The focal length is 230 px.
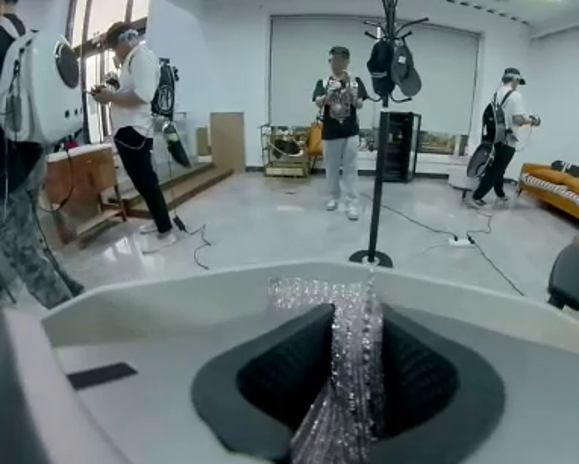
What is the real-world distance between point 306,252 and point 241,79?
320.2cm

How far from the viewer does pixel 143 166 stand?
1528 mm

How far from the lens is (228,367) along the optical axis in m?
0.079

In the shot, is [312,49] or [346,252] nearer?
[346,252]

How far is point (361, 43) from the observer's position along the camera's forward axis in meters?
2.683

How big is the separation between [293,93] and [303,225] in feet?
8.187

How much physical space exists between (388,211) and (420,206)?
418mm

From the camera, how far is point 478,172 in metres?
1.975

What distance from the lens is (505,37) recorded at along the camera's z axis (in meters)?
1.749

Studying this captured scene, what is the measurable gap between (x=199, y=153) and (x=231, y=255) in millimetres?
2953

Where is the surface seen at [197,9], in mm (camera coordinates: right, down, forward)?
(-1828, -3530, 2826)

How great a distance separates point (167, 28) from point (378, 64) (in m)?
4.414

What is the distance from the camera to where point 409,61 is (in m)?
0.810

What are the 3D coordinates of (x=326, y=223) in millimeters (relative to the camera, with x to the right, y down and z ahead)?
(335, -73, 2094)

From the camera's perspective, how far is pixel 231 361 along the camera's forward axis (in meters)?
0.080

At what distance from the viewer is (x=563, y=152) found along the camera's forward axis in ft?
5.282

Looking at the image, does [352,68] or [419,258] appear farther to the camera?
[352,68]

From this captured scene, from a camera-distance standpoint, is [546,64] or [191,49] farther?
[191,49]

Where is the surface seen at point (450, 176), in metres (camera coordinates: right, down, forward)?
(2.304, -0.759, 2.677)

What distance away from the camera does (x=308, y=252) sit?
5.638 feet

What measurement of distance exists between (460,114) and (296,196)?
307.4 cm
